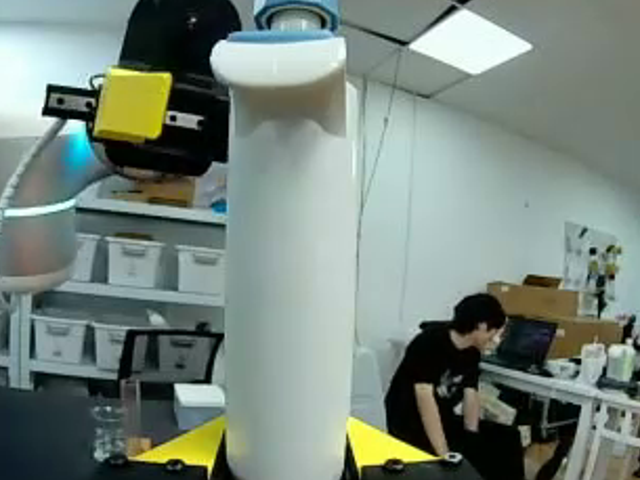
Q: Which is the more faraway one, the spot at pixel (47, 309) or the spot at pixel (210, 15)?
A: the spot at pixel (47, 309)
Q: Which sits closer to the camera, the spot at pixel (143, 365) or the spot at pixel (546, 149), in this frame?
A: the spot at pixel (143, 365)
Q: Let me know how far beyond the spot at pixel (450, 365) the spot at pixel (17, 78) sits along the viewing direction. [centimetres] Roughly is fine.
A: 42 cm
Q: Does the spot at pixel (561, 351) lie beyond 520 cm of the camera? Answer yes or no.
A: no
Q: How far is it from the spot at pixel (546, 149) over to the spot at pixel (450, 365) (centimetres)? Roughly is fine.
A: 315 cm
